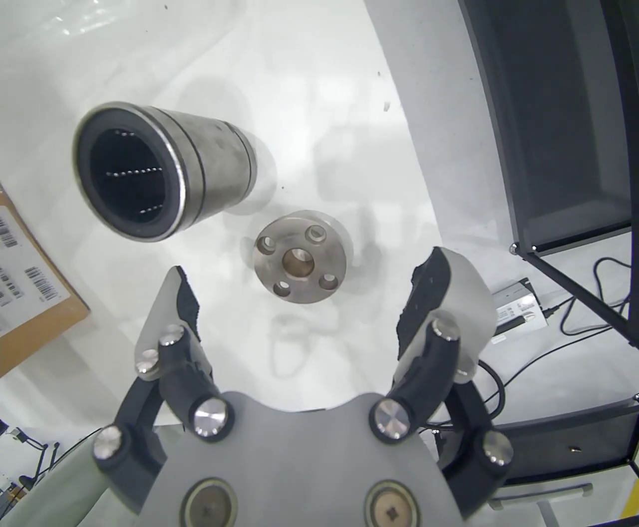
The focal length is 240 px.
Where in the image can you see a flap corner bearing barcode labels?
(25, 289)

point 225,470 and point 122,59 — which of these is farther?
point 122,59

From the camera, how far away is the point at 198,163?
0.09m

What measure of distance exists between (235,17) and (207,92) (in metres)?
0.04

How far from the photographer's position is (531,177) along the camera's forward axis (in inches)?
22.01

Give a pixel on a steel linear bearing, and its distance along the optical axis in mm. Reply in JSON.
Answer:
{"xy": [164, 171], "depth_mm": 80}

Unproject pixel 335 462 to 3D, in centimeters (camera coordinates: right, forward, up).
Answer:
(0.6, 5.0, -4.6)

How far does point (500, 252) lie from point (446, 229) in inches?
7.34

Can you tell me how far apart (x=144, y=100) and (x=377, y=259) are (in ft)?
0.57

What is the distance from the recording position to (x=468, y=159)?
2.026 feet

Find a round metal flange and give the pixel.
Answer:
(299, 265)

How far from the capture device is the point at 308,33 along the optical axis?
0.357 ft

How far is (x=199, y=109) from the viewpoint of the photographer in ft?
0.44

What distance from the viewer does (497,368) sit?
2.735ft

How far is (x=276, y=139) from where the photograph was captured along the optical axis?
0.13 metres

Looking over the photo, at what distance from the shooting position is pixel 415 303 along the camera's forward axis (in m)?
0.09

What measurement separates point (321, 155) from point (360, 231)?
5.0 cm

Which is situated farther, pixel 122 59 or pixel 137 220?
pixel 122 59

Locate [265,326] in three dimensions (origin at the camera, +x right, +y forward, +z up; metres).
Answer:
(-0.036, 0.192, -0.059)

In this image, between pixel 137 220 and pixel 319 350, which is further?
pixel 319 350
